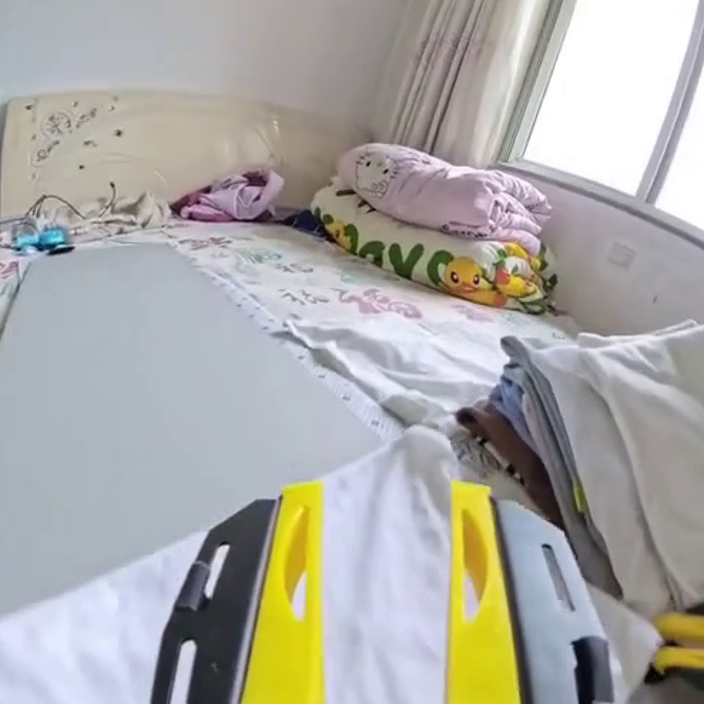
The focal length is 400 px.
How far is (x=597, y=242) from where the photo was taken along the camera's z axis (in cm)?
150.7

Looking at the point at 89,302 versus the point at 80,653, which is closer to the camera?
the point at 80,653

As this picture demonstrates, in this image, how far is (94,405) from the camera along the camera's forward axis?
439mm

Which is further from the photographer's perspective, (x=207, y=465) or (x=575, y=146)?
(x=575, y=146)

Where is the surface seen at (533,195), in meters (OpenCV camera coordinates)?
(0.659, -0.629, 1.420)

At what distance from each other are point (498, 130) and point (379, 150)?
0.696 metres

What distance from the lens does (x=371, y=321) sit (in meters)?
0.795

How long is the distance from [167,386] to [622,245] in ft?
5.568

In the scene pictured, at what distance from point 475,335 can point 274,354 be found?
537 mm

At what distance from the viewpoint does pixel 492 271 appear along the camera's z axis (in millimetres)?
1305

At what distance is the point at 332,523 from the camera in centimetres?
32.5

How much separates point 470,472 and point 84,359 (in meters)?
0.564

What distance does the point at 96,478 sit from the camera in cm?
33.3

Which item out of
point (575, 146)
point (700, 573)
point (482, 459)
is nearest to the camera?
point (700, 573)

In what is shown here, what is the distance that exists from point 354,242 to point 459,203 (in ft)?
1.555

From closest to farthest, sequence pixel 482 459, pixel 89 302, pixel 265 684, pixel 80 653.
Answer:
pixel 265 684 → pixel 80 653 → pixel 482 459 → pixel 89 302

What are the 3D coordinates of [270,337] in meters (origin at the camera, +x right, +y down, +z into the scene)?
(-0.140, -0.029, 0.695)

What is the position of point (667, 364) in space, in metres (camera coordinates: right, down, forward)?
(0.361, -0.011, 0.381)

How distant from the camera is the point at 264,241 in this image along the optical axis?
1.523m

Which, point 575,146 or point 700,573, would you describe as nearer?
point 700,573

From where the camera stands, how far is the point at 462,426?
0.537 metres

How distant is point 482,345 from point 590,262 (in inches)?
39.88

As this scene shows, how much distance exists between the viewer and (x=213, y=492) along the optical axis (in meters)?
0.342
